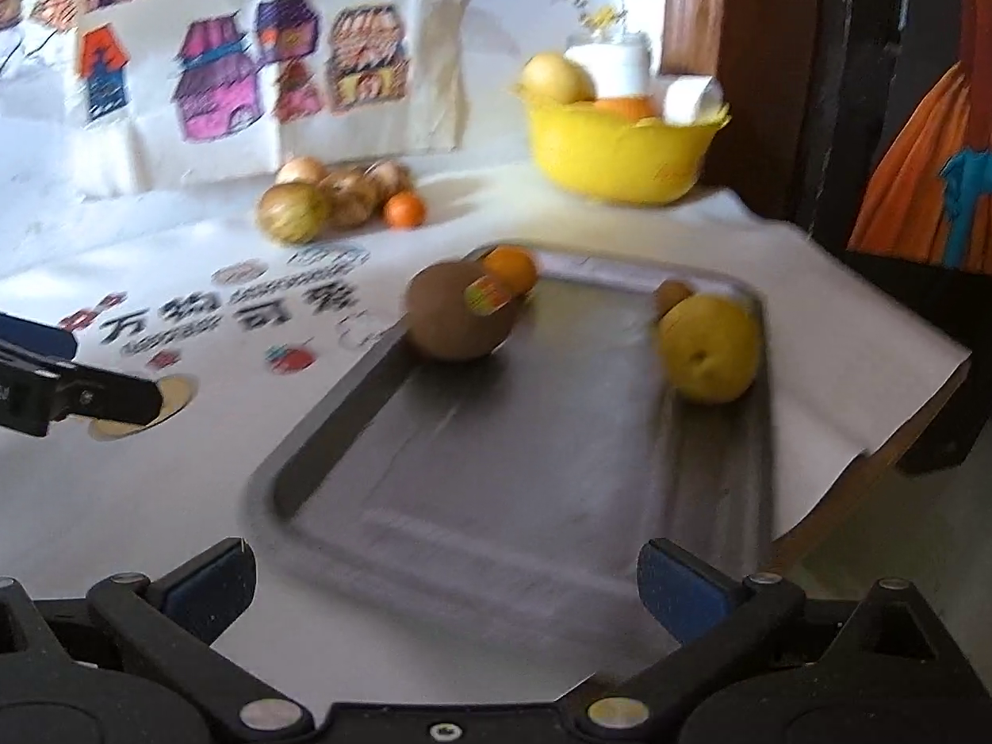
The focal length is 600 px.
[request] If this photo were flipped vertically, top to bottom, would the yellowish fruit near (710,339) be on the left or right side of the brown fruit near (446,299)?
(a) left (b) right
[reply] b
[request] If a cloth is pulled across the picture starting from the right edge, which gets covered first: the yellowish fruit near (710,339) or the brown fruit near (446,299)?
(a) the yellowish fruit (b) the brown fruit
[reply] a
